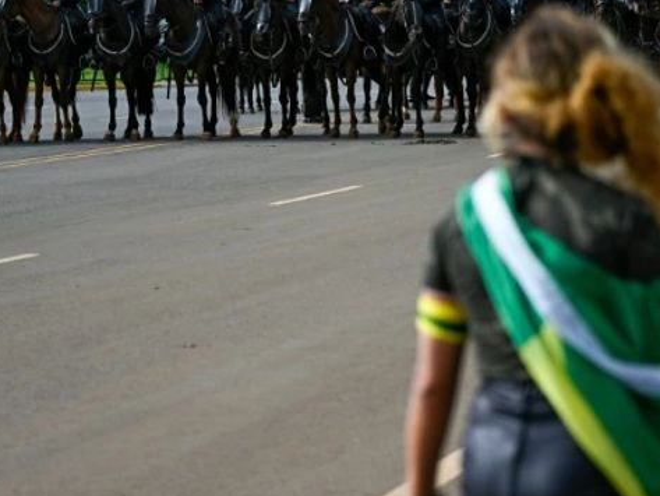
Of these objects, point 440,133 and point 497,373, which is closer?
point 497,373

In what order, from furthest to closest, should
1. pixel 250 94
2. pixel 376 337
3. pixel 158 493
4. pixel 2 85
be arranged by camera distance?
pixel 250 94 > pixel 2 85 > pixel 376 337 > pixel 158 493

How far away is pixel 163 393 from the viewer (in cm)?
1025

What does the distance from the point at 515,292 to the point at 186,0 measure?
27185 millimetres

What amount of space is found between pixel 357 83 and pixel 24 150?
87.3ft

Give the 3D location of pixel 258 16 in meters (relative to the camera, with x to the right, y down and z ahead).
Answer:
(-0.97, -3.16, 31.12)

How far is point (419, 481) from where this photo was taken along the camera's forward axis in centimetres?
443

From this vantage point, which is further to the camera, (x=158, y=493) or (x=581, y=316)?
(x=158, y=493)

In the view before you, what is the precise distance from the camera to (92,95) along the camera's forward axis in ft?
173

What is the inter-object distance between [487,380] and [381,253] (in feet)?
37.5

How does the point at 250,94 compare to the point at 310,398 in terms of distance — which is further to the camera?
the point at 250,94

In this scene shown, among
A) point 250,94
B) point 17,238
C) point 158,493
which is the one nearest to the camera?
point 158,493

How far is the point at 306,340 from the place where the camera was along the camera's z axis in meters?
11.8

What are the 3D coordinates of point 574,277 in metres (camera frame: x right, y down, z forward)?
(0.45, 0.05, 4.23)

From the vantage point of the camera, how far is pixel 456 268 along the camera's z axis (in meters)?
4.37

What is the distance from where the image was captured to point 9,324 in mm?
12606

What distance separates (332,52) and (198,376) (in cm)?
2040

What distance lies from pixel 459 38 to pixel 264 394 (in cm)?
2078

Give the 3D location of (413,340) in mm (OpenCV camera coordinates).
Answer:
(432, 475, 11757)

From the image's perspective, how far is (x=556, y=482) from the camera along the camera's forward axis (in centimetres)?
421

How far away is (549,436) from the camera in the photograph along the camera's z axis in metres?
4.25

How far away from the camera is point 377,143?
97.4 feet

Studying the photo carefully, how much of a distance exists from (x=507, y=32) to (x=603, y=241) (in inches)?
1074
